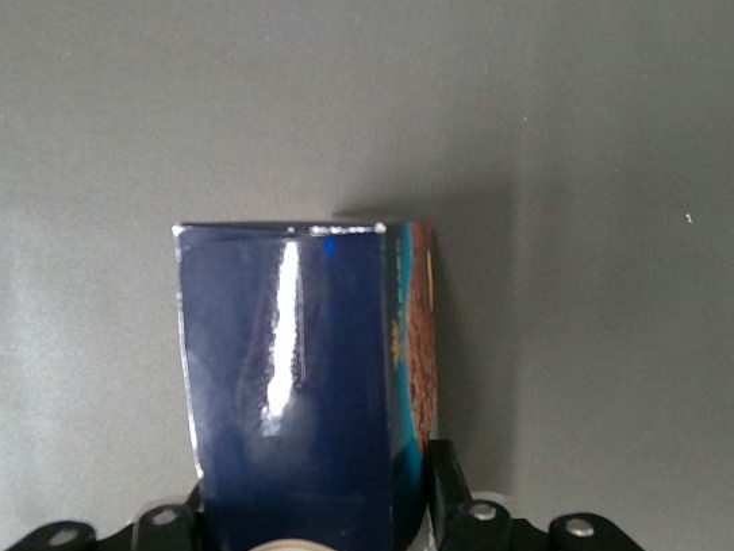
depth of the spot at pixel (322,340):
9.4 centimeters
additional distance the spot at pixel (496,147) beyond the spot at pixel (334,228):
11.8 centimeters
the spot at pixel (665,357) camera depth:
21.6 centimeters
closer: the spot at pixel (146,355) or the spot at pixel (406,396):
the spot at pixel (406,396)
